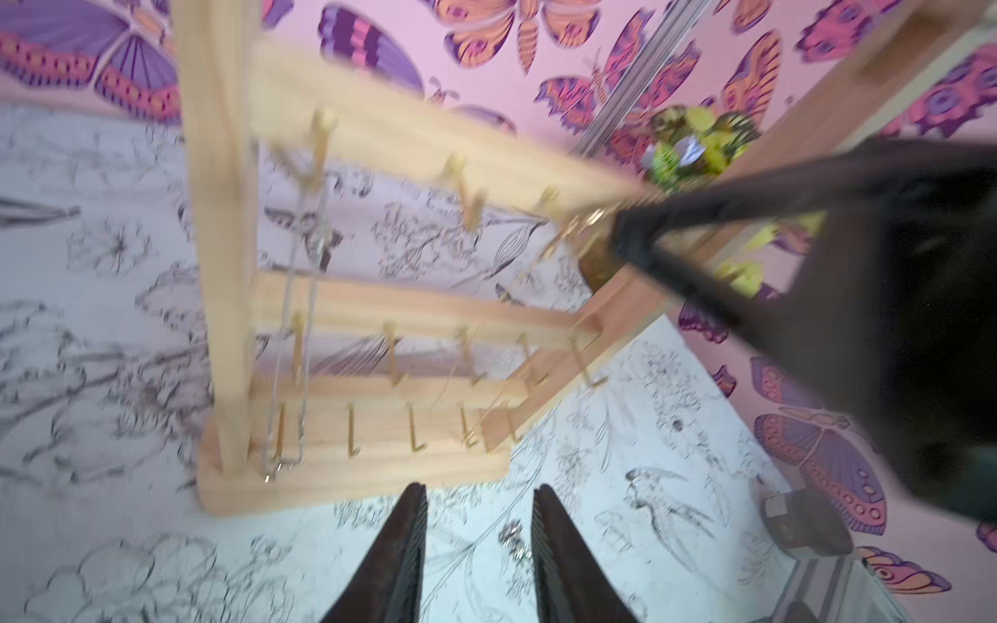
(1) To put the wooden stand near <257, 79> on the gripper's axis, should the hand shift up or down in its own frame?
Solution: Move up.
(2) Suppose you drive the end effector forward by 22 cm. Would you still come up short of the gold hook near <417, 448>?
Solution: no
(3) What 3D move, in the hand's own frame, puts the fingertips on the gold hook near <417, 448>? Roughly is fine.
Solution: You'd move 5 cm to the left, 14 cm down and 15 cm forward.
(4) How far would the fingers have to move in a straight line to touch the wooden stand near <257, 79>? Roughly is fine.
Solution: 12 cm away.
